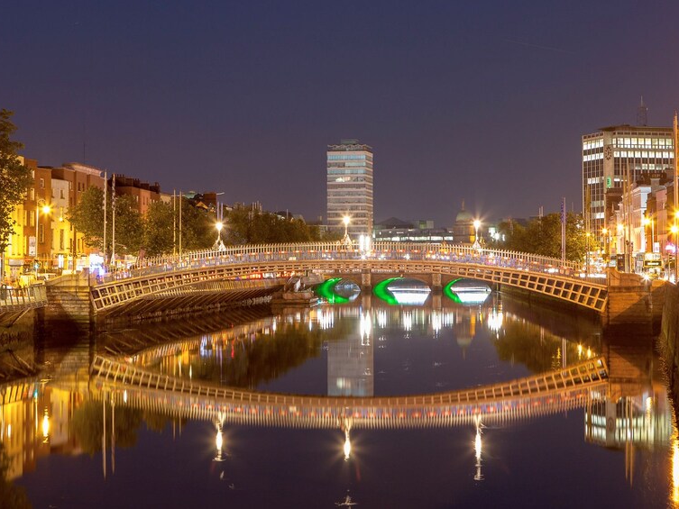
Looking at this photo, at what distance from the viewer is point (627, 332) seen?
170 ft

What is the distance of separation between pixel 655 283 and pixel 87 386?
2992 centimetres

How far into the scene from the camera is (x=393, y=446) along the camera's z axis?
28.3m

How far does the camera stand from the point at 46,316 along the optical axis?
5385 centimetres

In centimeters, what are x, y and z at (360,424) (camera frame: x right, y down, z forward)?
(66, 544, 3170)

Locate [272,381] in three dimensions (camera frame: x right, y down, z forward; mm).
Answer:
(-2812, 5358, 41667)

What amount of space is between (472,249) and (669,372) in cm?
1751

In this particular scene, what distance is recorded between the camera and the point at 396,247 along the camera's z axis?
54.0 metres

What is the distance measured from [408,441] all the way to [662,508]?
8935 millimetres

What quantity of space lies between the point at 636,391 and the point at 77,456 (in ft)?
67.2

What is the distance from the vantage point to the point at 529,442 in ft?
94.5

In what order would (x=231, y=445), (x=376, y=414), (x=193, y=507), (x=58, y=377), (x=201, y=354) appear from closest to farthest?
(x=193, y=507)
(x=231, y=445)
(x=376, y=414)
(x=58, y=377)
(x=201, y=354)

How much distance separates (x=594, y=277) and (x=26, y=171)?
3083 centimetres

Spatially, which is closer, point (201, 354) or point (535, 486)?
point (535, 486)

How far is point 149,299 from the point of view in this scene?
218 feet

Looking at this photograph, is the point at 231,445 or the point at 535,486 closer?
the point at 535,486

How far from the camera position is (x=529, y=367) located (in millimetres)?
45384

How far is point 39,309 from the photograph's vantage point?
5325cm

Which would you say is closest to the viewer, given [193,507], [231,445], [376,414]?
[193,507]

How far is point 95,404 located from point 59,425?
13.0 ft

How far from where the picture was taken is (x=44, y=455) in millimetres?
26400

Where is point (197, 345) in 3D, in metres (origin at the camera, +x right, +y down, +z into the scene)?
(-7.94, 5.08, 54.96)

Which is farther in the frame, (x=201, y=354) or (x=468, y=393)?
(x=201, y=354)
